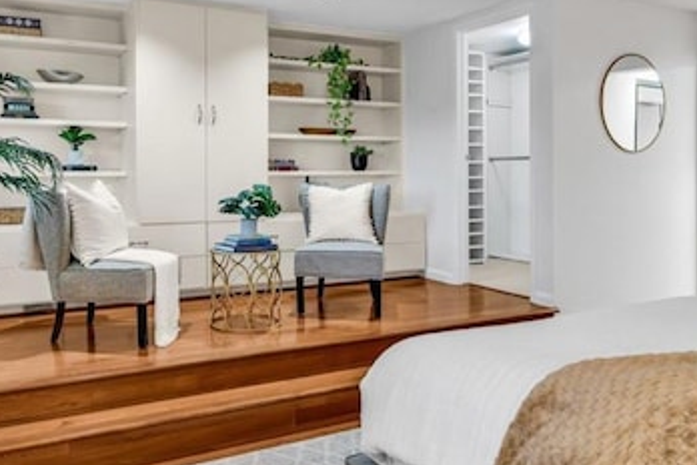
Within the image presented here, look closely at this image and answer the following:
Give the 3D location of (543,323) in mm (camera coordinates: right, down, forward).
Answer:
(605, 277, 2127)

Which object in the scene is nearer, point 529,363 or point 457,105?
point 529,363

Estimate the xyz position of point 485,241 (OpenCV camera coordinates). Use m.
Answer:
(1.43, 0.07, 7.01)

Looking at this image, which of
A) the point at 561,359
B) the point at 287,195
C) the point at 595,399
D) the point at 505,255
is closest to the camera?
the point at 595,399

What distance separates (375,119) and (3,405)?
409 centimetres

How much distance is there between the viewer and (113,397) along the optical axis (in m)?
2.87

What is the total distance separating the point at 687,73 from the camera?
508 cm

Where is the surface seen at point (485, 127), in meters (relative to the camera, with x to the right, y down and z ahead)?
(1.43, -1.14, 6.84)

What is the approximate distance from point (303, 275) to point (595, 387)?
272 centimetres

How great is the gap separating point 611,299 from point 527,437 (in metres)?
3.73

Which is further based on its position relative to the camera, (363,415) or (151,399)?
(151,399)

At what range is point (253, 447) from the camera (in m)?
2.88

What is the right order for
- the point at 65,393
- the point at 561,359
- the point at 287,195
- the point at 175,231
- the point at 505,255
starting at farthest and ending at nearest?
the point at 505,255, the point at 287,195, the point at 175,231, the point at 65,393, the point at 561,359

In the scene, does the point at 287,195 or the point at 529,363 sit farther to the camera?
the point at 287,195

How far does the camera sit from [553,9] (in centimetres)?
433

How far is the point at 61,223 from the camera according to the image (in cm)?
314

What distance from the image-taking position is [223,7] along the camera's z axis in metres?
4.47

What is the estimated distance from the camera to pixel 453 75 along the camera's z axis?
5.13 meters

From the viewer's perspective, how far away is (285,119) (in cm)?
547

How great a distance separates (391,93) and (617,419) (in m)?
4.86

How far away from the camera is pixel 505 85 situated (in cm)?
707

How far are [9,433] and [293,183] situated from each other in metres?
3.30

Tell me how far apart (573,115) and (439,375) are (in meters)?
3.28
